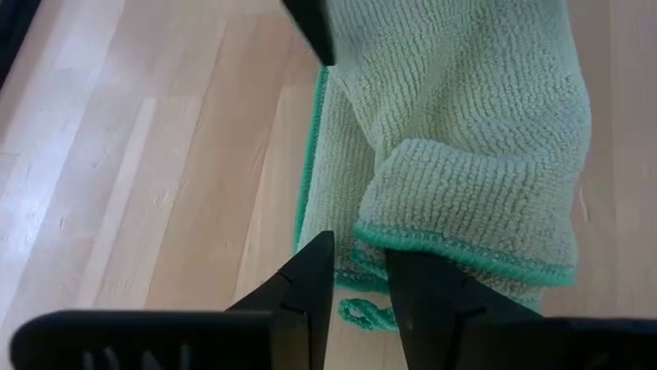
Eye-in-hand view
How far back from the lens is the spot at column 332, row 242?
A) 9.3 cm
B) 39.8 cm
C) 82.4 cm
D) 19.2 cm
A

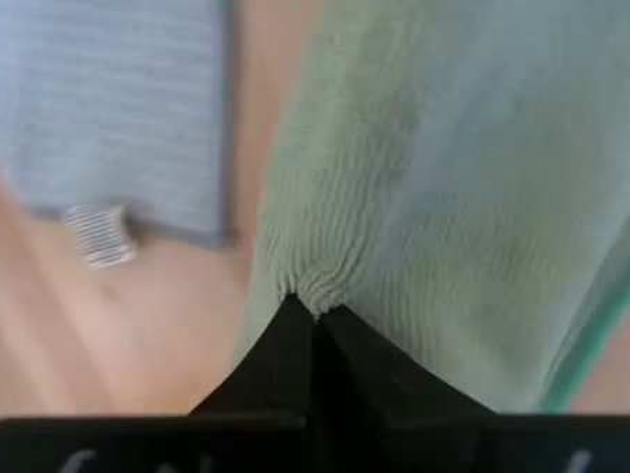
How far back from the lens is the spot at column 567, row 337?
A) 9.7 cm
B) 23.0 cm
C) 6.3 cm
D) 14.9 cm
D

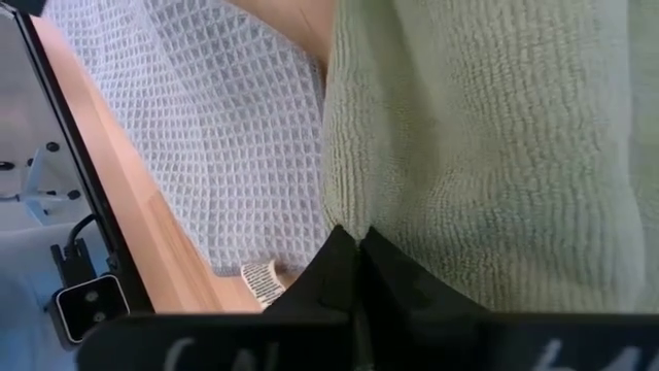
How far back from the lens is the spot at column 431, row 256?
A) 20.2 cm
B) 12.2 cm
B

